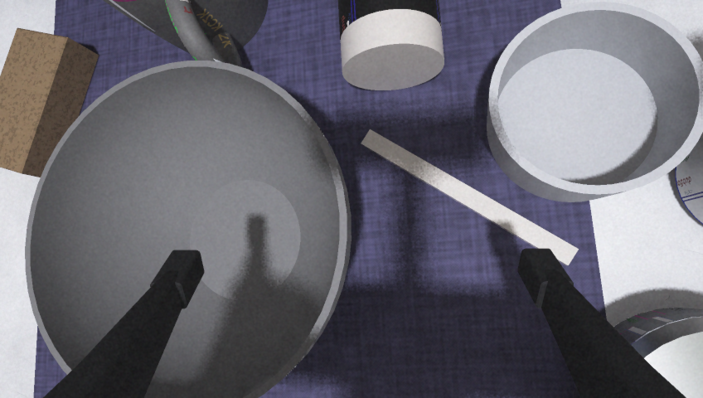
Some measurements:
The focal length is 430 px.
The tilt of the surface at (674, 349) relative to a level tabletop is 0°.
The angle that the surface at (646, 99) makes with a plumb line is 90°.
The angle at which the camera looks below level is 75°.
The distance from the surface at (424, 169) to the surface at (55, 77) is 209 mm.
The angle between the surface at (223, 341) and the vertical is 44°.
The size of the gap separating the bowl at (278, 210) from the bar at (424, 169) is 30 mm.
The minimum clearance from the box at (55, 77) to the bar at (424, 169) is 174 mm.
